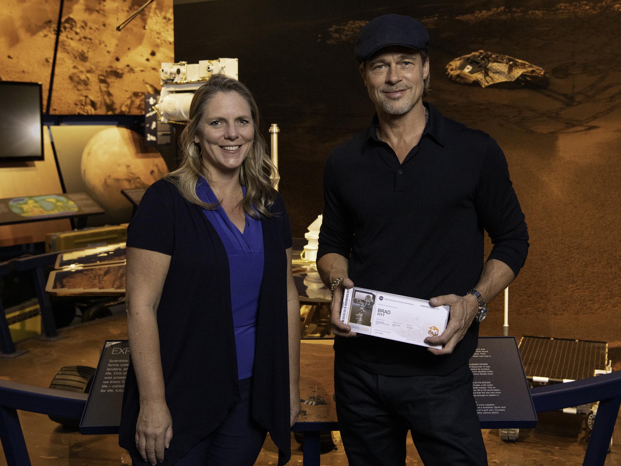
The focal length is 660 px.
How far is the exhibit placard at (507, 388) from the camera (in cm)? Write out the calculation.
Edge pixels: (491, 337), (509, 428)
Real size ≈ 28.9 cm
Size in pixels = √((509 - 491)² + (428 - 337)²) = 93 px
Depth = focal length · real size / size in pixels = 660 · 28.9 / 93 = 205.1 cm
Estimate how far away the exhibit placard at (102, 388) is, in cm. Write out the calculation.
Edge pixels: (113, 340), (98, 434)
Real size ≈ 28.5 cm
Size in pixels = √((113 - 98)² + (434 - 340)²) = 95 px
Depth = focal length · real size / size in pixels = 660 · 28.5 / 95 = 198.0 cm
